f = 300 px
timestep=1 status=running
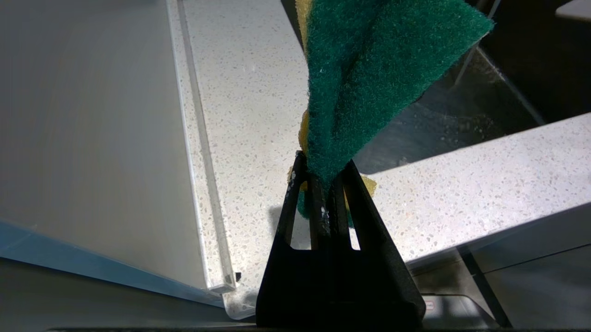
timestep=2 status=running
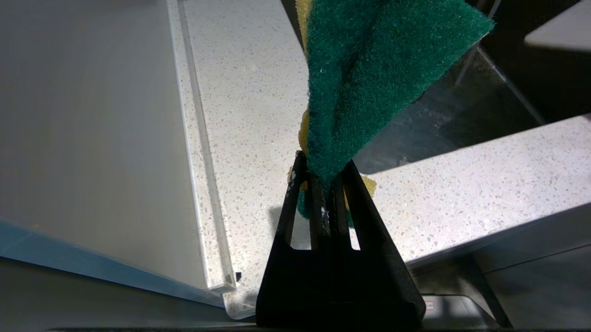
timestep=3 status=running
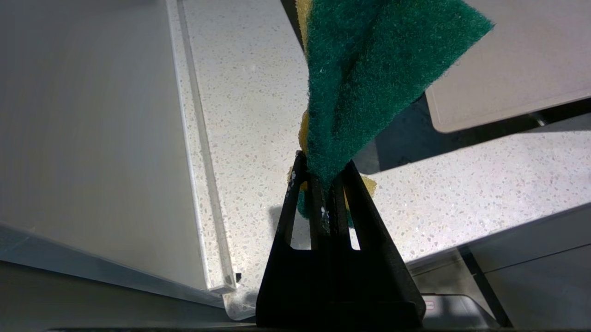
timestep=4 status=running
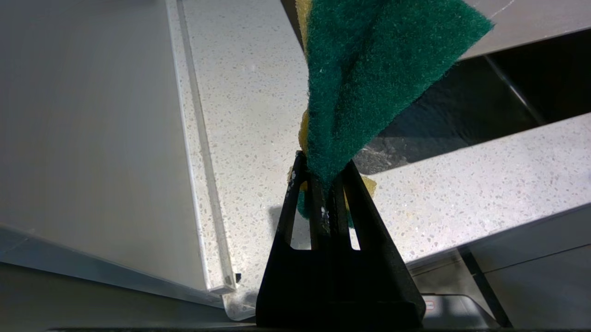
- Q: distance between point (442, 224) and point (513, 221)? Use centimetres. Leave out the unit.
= 7.3
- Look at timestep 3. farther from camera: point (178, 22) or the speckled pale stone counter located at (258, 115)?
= point (178, 22)
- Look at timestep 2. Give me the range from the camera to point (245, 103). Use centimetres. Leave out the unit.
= 39.3
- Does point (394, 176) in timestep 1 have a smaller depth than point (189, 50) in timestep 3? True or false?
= true
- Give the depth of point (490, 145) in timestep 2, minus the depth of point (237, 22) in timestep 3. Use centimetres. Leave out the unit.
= -12.7
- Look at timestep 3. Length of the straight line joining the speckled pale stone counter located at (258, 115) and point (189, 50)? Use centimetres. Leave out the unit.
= 17.1
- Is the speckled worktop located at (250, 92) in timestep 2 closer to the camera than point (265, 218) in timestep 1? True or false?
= false
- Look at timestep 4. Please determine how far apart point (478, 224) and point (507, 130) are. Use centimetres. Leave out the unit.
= 14.0
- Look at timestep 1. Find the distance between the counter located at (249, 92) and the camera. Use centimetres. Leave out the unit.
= 40.1
